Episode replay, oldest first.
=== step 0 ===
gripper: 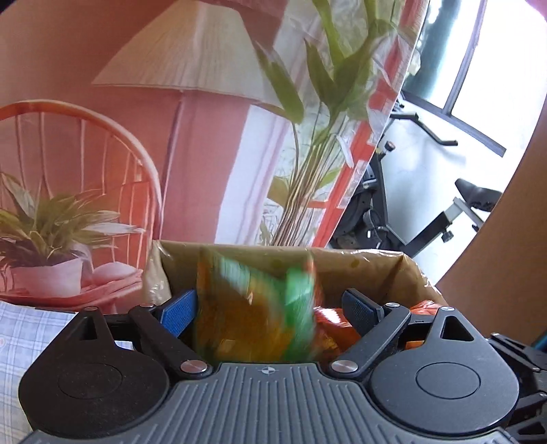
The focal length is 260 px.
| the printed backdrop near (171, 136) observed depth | 0.301 m |
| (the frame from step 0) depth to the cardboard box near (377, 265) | 0.274 m |
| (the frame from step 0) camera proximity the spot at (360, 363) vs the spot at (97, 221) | the spot at (360, 363) |
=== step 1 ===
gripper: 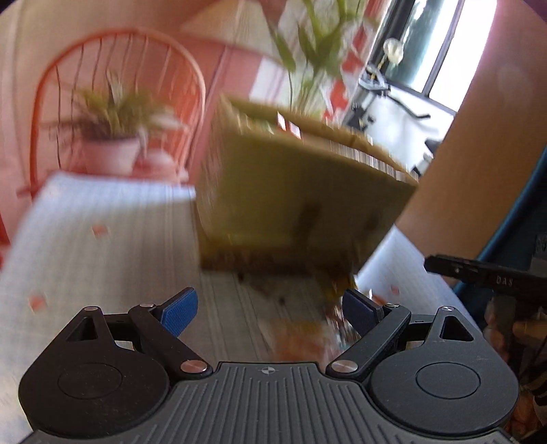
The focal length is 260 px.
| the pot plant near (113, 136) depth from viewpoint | 0.442 m |
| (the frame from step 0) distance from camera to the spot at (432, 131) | 1.035 m |
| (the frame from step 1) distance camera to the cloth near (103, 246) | 0.318 m |
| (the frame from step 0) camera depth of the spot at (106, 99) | 0.217 m |
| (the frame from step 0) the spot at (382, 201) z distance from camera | 1.122 m |
